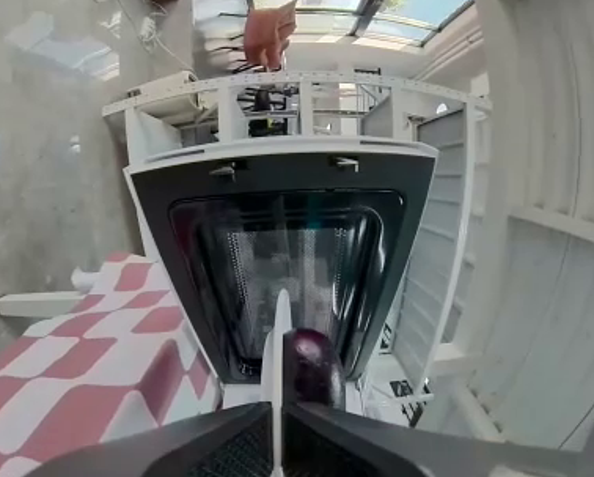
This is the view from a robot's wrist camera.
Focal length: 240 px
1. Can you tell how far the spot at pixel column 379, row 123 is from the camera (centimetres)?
It's roughly 129.7 centimetres from the lens.
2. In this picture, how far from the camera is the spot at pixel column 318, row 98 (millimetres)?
Approximately 1526 millimetres.
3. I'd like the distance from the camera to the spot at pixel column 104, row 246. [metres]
The camera is 0.963 metres from the spot at pixel column 104, row 246.
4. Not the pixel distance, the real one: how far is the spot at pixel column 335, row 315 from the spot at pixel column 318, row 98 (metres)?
That's roughly 1.626 metres.
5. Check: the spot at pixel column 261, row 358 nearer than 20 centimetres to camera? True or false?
false
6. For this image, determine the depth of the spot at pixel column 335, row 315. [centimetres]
It's roughly 27.0 centimetres from the lens.
